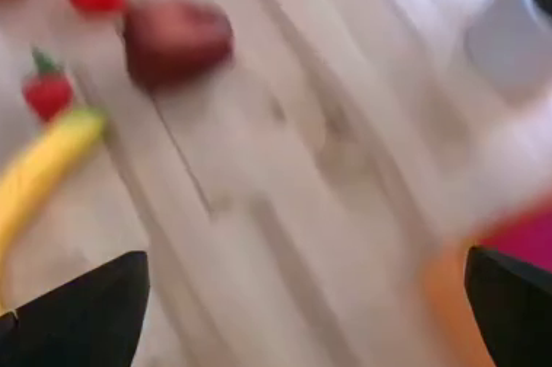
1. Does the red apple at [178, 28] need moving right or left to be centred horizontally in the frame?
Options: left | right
right
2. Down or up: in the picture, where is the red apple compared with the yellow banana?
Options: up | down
up
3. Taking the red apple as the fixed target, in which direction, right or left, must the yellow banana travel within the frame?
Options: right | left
right
